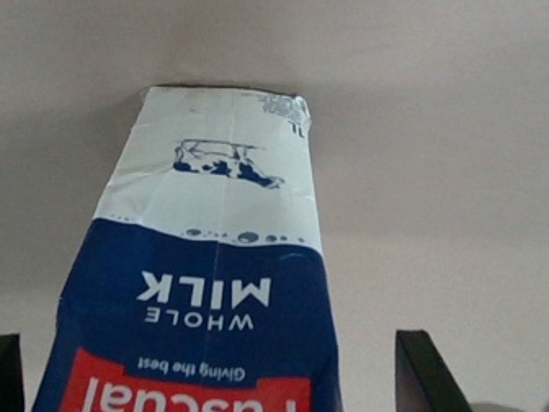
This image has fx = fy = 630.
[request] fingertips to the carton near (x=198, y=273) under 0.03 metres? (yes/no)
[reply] yes
